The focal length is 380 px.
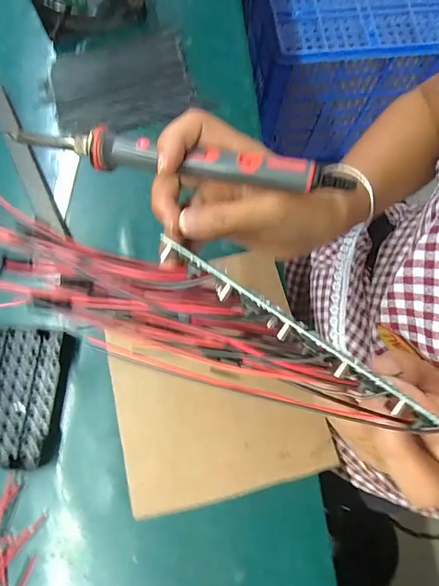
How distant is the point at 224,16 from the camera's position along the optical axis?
449 mm

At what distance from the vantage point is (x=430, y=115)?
351 mm

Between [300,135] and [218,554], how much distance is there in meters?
1.037

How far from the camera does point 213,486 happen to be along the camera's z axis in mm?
316

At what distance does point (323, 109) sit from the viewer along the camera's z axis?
995mm

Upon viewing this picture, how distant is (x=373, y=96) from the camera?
976 mm

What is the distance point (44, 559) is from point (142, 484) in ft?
0.320

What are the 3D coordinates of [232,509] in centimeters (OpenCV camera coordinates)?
(1.0, 17.0, 31.5)

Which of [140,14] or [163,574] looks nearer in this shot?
[163,574]

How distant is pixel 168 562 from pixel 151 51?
1.644ft

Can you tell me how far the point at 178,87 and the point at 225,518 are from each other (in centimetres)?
41.8

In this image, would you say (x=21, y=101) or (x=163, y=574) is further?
(x=21, y=101)

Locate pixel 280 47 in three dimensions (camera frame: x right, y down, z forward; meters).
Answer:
(0.134, -0.540, 0.820)

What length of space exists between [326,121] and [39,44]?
0.827 m

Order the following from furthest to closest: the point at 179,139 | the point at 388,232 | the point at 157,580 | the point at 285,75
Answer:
the point at 285,75
the point at 388,232
the point at 157,580
the point at 179,139

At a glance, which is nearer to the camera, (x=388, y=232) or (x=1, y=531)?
(x=1, y=531)

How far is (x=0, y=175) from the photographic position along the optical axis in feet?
1.278

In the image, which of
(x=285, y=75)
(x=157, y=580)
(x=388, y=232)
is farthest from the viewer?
(x=285, y=75)

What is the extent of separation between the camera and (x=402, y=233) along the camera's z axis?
36.2 centimetres

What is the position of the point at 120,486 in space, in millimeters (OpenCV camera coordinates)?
(-82, 158, 321)

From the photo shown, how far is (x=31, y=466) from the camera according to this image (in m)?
0.319

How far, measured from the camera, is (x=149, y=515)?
313 mm

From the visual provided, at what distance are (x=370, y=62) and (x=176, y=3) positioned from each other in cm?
59.3
